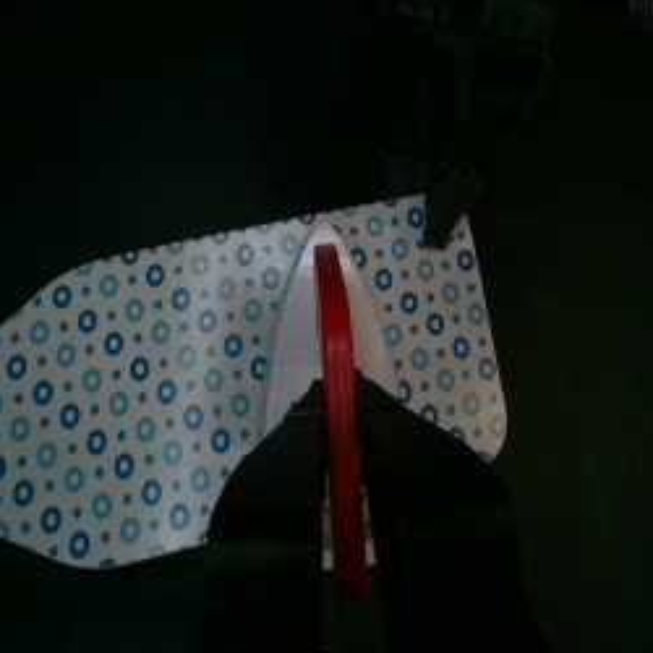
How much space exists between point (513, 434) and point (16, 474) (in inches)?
9.91

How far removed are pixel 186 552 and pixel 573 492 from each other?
0.21m

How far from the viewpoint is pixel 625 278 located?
0.24 metres

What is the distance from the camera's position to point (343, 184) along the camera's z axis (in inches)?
9.30

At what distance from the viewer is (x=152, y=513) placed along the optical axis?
0.19 m

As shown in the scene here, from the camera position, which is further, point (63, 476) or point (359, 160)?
point (359, 160)

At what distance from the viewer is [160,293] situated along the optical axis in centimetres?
20.9

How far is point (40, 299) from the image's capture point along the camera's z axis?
0.672 ft

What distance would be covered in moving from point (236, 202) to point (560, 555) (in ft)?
0.76

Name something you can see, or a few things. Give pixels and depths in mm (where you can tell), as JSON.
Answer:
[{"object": "board", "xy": [126, 361], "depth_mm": 203}, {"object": "iron", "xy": [330, 348]}]

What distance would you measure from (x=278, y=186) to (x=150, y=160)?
0.07 m

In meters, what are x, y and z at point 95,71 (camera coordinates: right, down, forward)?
(-0.130, -0.108, 0.231)

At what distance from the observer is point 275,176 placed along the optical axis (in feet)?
0.76

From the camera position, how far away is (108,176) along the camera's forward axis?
223 mm

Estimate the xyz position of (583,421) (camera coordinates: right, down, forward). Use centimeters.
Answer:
(14.6, 4.1, 22.9)

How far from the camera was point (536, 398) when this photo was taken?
22.9 cm

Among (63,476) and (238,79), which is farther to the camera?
(238,79)
